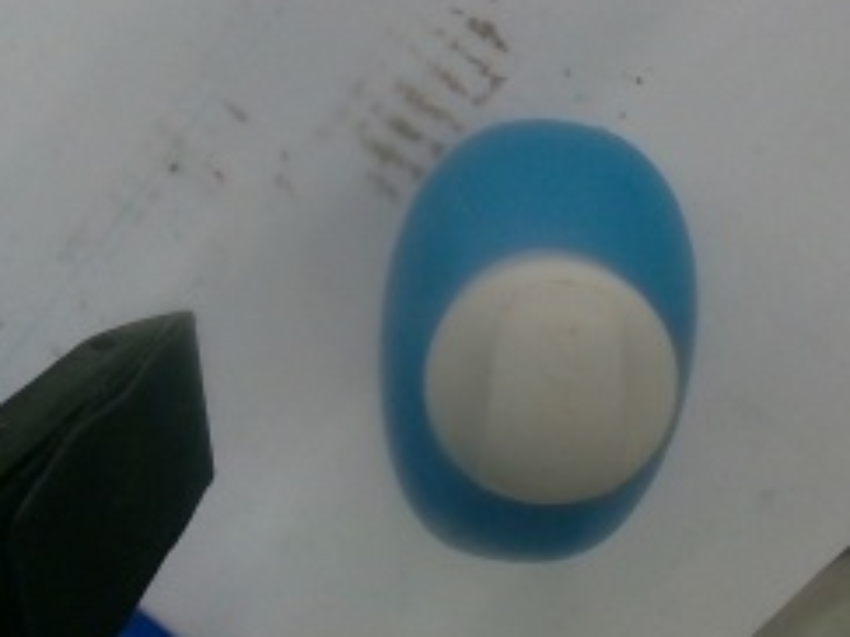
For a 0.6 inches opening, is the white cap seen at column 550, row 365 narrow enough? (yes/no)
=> No.
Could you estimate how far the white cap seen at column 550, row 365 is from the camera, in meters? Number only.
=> 0.091
